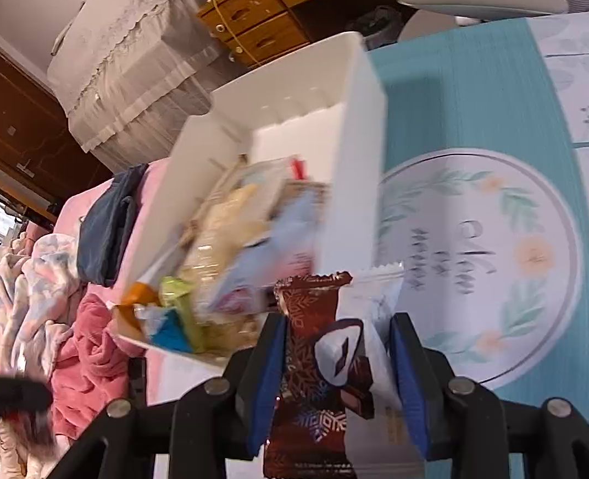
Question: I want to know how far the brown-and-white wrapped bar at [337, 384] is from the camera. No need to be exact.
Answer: roughly 10 cm

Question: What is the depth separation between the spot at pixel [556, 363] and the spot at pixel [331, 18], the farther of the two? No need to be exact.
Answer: roughly 104 cm

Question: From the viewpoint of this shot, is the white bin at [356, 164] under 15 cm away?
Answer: no

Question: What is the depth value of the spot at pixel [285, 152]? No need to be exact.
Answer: roughly 40 cm

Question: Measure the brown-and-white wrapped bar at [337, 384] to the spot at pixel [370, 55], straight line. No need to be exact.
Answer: roughly 42 cm

